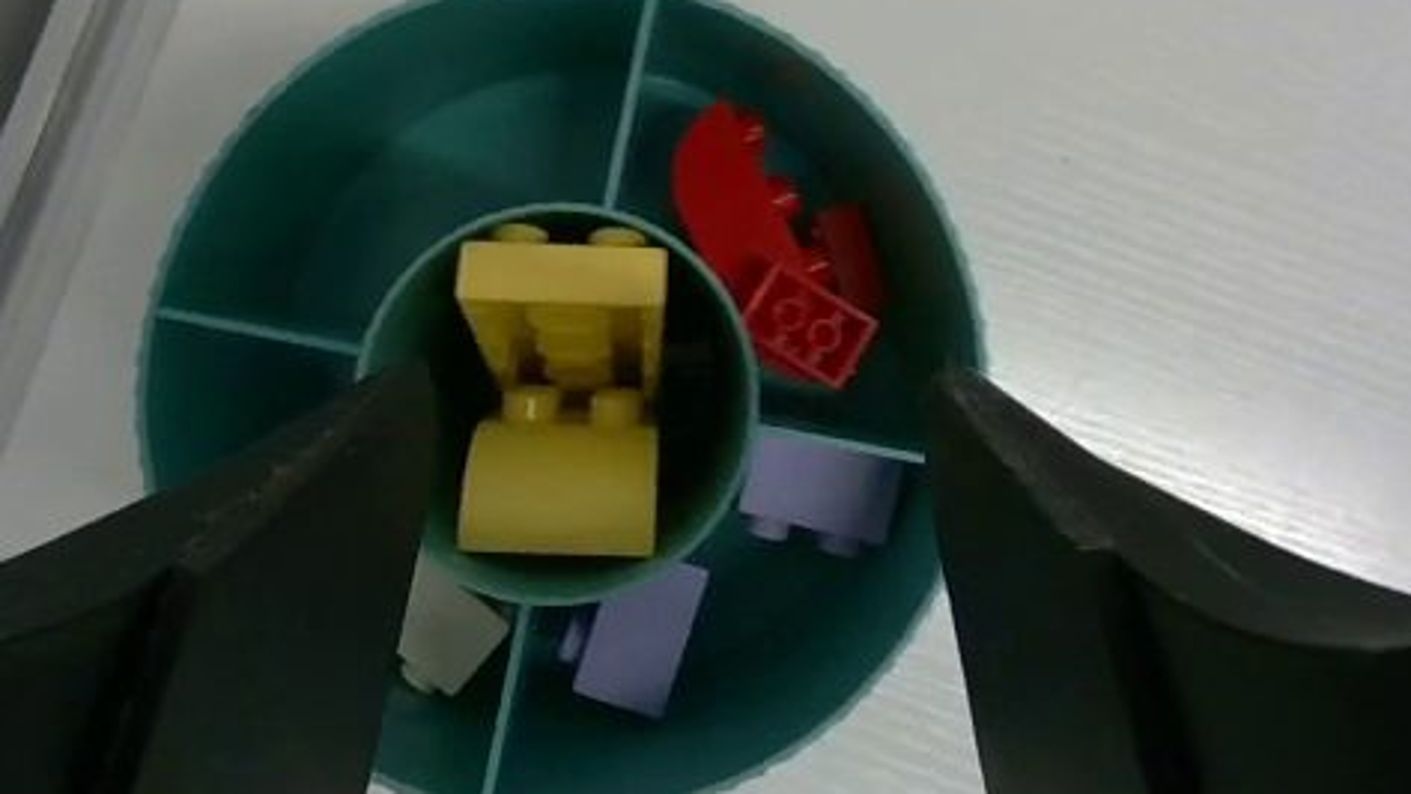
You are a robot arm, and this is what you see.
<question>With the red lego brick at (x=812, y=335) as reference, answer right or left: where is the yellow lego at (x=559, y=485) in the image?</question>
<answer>left</answer>
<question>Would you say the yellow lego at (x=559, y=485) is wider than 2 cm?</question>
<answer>Yes</answer>
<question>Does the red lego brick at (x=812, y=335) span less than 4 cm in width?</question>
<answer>Yes</answer>
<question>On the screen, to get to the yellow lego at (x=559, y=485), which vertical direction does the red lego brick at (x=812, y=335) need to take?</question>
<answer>down</answer>
